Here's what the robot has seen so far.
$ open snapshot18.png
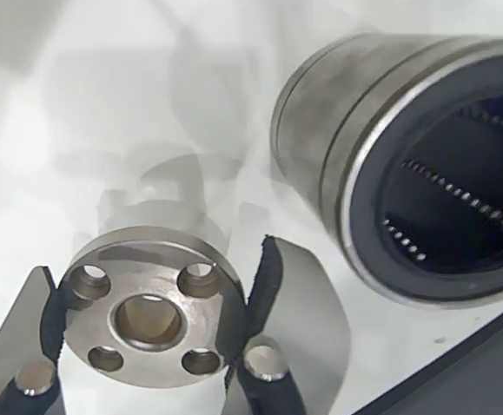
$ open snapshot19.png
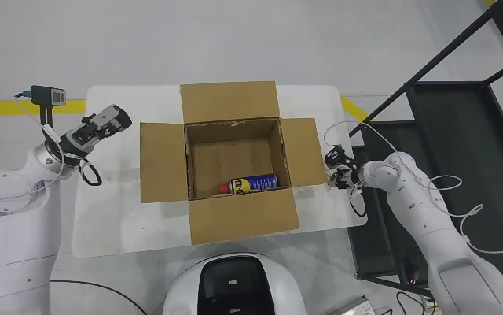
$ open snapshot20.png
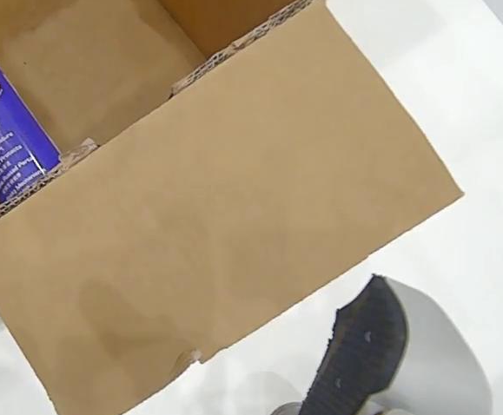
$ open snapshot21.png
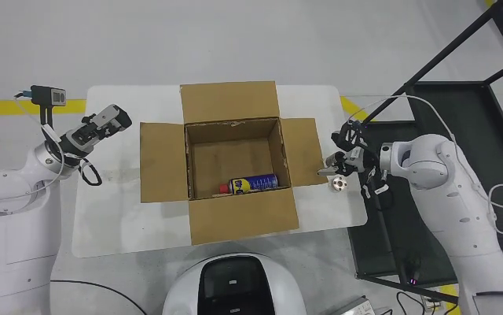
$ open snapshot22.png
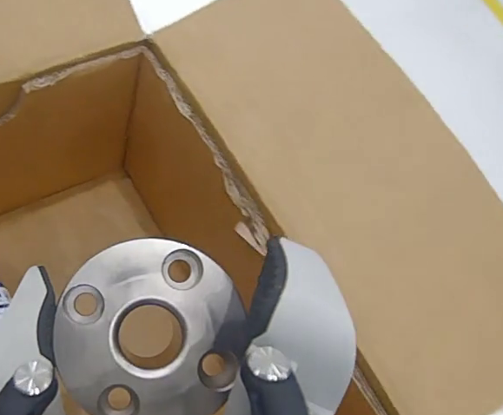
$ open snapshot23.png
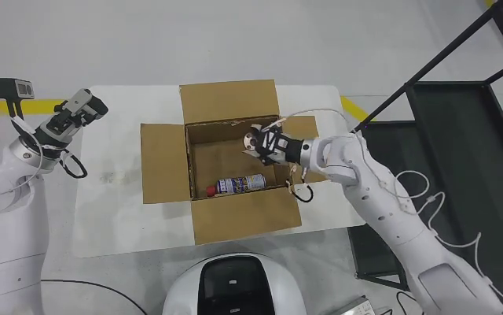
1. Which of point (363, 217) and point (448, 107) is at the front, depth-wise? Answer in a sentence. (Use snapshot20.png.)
Of point (363, 217) and point (448, 107), the camera is closer to point (363, 217).
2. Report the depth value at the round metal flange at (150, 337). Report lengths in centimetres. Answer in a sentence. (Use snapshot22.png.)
The round metal flange at (150, 337) has a depth from the camera of 33.4 cm.
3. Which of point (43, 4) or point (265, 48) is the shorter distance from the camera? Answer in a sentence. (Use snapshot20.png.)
When point (43, 4) and point (265, 48) are compared by distance to the camera, the closer is point (265, 48).
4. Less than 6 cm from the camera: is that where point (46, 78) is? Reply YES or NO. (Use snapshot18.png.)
NO
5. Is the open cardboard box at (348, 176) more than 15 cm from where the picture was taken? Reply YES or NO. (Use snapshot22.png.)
YES
